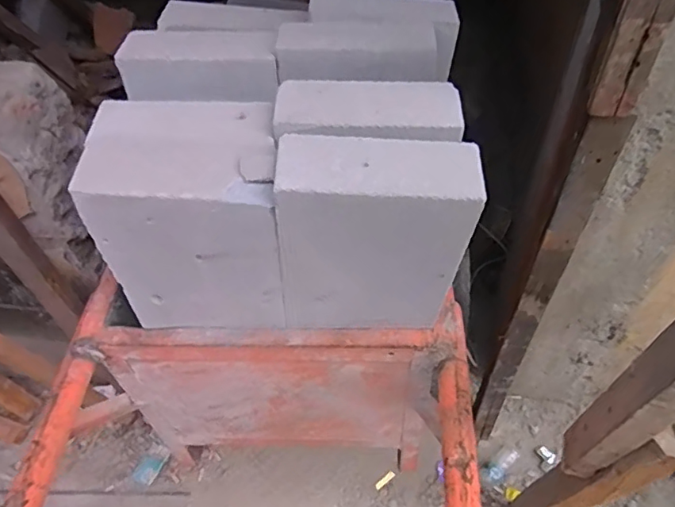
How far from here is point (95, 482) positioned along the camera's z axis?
4.529 ft

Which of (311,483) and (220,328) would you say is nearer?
(220,328)

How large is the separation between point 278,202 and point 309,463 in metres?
1.050

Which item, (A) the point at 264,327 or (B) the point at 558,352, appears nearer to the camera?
(A) the point at 264,327

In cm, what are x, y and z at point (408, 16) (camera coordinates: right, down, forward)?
(9.2, -30.5, 68.7)

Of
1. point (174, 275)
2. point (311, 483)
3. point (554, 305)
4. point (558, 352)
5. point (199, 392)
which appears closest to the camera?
point (174, 275)

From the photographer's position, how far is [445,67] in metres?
0.690

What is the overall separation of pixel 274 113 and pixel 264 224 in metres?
0.118

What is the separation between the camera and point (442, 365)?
2.241ft

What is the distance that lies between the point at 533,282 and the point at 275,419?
458mm

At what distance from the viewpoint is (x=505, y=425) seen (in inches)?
52.16

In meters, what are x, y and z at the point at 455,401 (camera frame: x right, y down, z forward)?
(0.145, 0.180, 0.643)

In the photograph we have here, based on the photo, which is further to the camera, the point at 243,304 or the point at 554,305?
the point at 554,305

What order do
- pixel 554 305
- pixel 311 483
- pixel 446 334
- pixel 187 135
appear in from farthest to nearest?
pixel 311 483
pixel 554 305
pixel 446 334
pixel 187 135

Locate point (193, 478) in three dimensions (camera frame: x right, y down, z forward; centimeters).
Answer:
(-36.6, 57.2, 134.6)

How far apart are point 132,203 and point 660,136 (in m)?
0.644

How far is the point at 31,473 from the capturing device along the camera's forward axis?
0.600 m

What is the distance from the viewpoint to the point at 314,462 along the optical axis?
1370 millimetres

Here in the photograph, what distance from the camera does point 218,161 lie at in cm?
53.4

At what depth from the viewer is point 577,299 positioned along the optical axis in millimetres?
996

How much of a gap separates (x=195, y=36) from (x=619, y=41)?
19.89 inches

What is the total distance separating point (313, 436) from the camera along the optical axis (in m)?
0.917

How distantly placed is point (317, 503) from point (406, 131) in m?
1.081
